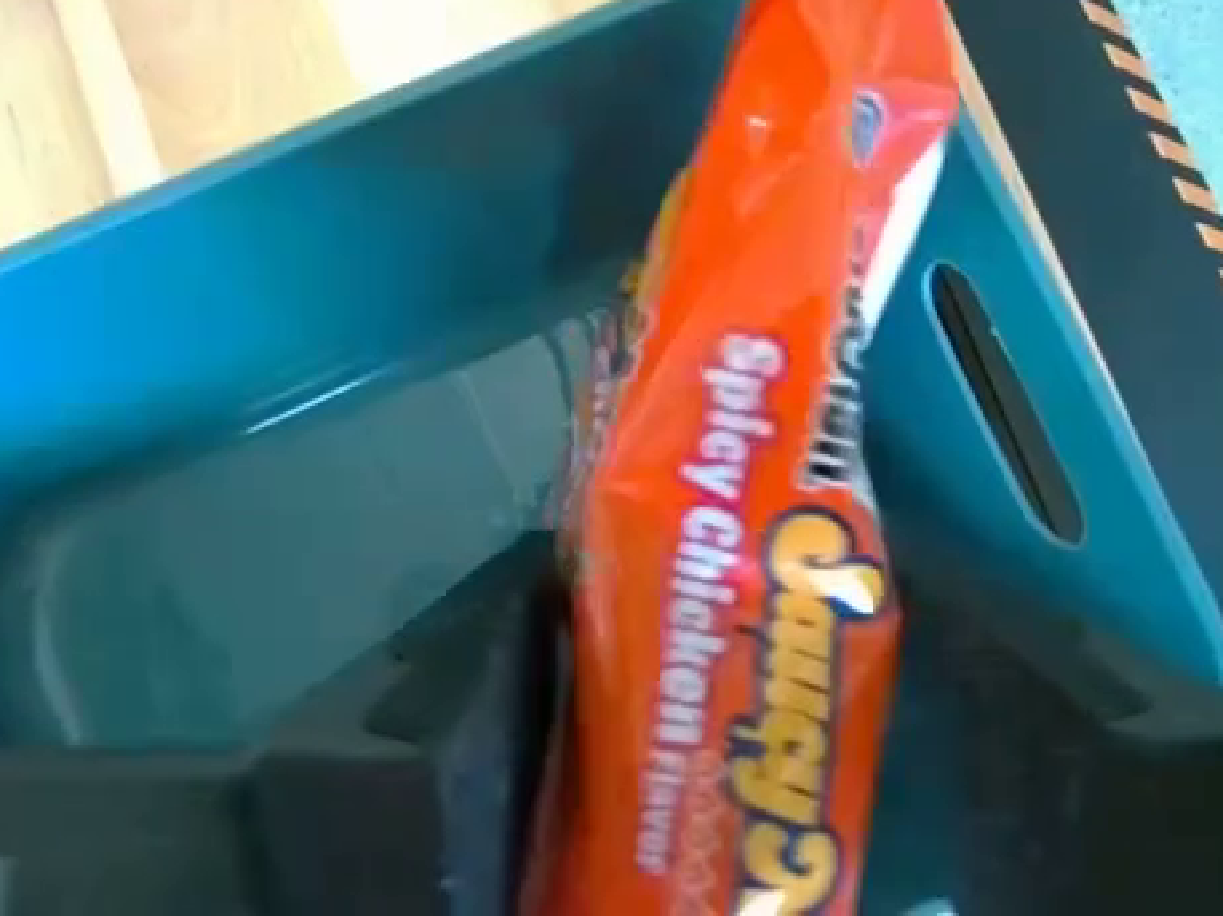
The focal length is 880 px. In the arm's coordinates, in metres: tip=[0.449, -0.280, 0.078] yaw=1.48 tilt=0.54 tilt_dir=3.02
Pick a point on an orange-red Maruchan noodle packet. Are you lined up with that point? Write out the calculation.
Orange-red Maruchan noodle packet: pixel (762, 412)
Going straight down, the gripper lands at: (702, 582)
Error right in the image ≈ 0.002 m
Error up in the image ≈ 0.014 m
Image right, in the arm's axes = (cos(yaw), sin(yaw)) = (cos(1.48), sin(1.48)) = (0.091, 0.996)
Image up, in the arm's axes = (-sin(yaw), cos(yaw)) = (-0.996, 0.091)
Move = error right × image right + error up × image up = 0.002 × (0.091, 0.996) + 0.014 × (-0.996, 0.091) = (-0.014, 0.003) m
Target = tip + move = (0.449, -0.280) + (-0.014, 0.003) = (0.435, -0.277) m
Distance to move = √((-0.014)² + 0.003²) = 0.014 m
Lined up (within 0.02 m)? 0.014 < 0.02, so yes
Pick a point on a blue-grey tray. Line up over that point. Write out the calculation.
Blue-grey tray: pixel (166, 412)
Going straight down, the gripper lands at: (702, 582)
Error right in the image ≈ -0.095 m
Error up in the image ≈ 0.031 m
Image right, in the arm's axes = (cos(yaw), sin(yaw)) = (cos(1.48), sin(1.48)) = (0.091, 0.996)
Image up, in the arm's axes = (-sin(yaw), cos(yaw)) = (-0.996, 0.091)
Move = error right × image right + error up × image up = -0.095 × (0.091, 0.996) + 0.031 × (-0.996, 0.091) = (-0.040, -0.092) m
Target = tip + move = (0.449, -0.280) + (-0.040, -0.092) = (0.409, -0.372) m
Distance to move = √((-0.040)² + (-0.092)²) = 0.100 m
Lined up already (within 0.02 m)? 0.100 ≥ 0.02, so no
